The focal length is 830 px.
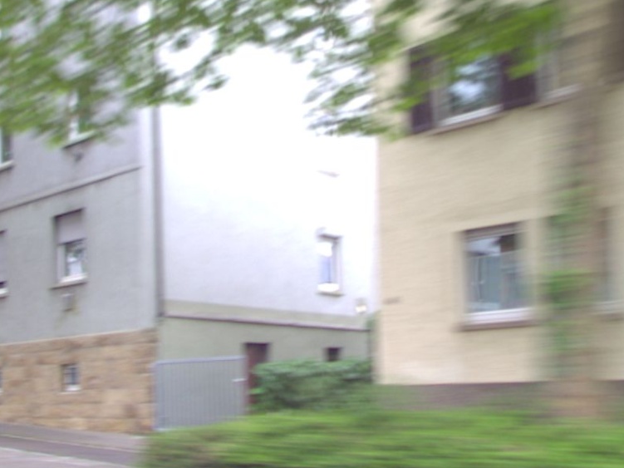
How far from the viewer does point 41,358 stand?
18.9 m

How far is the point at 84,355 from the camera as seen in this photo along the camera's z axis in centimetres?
1786

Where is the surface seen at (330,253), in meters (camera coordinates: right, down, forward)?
(0.45, 0.53, 22.06)

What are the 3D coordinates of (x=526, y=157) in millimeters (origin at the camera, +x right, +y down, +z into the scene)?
(2994, -1016, 11985)

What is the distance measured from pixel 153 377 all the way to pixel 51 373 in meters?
3.42

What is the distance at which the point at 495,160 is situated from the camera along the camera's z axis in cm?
1227

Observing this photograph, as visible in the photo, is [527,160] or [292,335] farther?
[292,335]

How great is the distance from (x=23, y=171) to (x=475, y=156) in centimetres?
1227

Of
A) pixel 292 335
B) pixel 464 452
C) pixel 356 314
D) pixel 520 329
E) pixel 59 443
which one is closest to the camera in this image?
pixel 464 452

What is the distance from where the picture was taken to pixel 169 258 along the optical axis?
57.6 ft

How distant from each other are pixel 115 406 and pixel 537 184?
32.2ft

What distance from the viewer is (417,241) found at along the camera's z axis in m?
12.9

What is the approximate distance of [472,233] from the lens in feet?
40.9

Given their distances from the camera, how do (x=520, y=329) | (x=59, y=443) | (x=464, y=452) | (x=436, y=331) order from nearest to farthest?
1. (x=464, y=452)
2. (x=520, y=329)
3. (x=436, y=331)
4. (x=59, y=443)

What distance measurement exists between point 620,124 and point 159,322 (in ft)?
40.9

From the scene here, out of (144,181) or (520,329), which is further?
(144,181)

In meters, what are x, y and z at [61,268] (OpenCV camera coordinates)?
(-5.89, 0.78, 19.26)

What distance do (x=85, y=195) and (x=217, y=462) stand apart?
26.0 ft

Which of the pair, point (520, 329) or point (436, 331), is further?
point (436, 331)

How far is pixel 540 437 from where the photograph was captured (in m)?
5.41

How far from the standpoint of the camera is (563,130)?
19.9ft

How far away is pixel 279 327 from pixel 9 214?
23.9ft

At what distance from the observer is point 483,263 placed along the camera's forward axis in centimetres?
1246
